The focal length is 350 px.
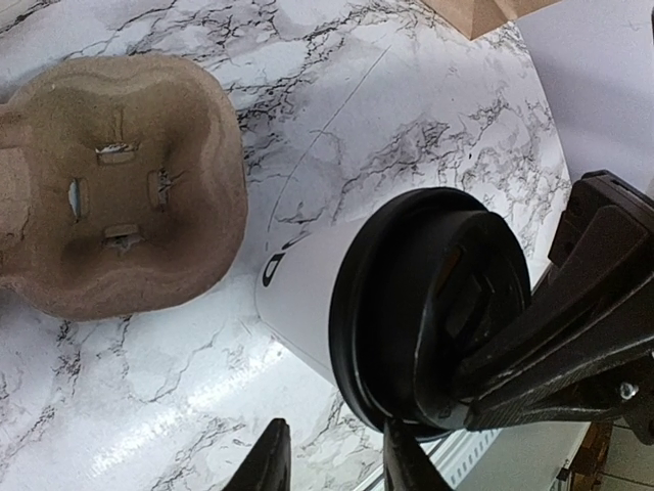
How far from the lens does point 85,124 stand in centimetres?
11.9

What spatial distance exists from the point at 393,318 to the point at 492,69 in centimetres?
37.7

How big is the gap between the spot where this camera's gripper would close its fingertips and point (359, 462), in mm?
168

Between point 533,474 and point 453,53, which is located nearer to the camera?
point 453,53

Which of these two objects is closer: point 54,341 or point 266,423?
point 54,341

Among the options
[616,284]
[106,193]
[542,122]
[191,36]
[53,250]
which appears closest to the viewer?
[616,284]

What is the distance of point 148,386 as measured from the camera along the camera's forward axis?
15.2 centimetres

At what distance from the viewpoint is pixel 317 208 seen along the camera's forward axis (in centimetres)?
20.8

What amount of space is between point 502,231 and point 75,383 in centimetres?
20.0

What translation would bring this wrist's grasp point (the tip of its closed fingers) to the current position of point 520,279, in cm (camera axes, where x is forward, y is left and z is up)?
(1.9, -6.7, 4.3)

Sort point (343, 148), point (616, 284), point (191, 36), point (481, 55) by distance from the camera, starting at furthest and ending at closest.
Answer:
point (481, 55), point (343, 148), point (191, 36), point (616, 284)

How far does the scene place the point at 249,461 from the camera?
0.07 meters

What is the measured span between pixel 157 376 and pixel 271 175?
0.13 m

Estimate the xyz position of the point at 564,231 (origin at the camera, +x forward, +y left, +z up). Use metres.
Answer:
(0.120, -0.095, 0.008)

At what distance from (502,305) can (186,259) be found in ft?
0.41

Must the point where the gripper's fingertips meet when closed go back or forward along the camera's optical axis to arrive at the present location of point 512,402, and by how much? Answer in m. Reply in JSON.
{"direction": "back", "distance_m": 0.021}

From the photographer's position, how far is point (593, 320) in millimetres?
71

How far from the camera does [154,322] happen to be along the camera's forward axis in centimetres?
15.6

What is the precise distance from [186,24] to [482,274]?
0.668 feet

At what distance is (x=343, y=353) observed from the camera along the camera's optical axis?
0.09 meters

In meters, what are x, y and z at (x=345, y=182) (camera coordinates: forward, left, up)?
(0.220, -0.008, 0.045)

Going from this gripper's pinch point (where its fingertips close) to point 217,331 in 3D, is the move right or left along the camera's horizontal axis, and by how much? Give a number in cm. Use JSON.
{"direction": "left", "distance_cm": 6.3}

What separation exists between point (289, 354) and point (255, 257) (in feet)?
0.20

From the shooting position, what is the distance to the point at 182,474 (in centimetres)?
15.7

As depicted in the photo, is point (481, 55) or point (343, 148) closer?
point (343, 148)

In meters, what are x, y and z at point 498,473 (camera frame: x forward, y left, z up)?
(0.347, -0.212, -0.283)

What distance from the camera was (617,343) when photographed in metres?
0.06
